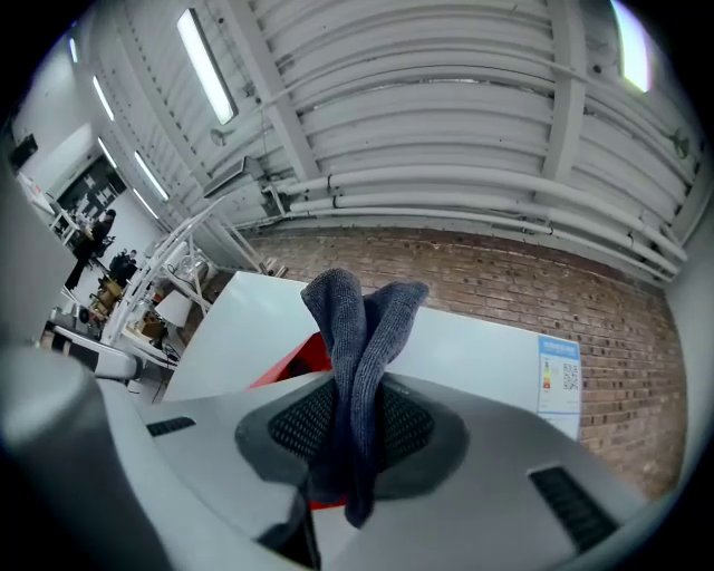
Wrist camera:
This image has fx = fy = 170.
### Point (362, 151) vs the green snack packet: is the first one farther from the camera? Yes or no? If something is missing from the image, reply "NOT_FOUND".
NOT_FOUND

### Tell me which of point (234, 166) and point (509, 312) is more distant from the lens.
Point (234, 166).

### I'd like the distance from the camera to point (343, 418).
0.086 m.

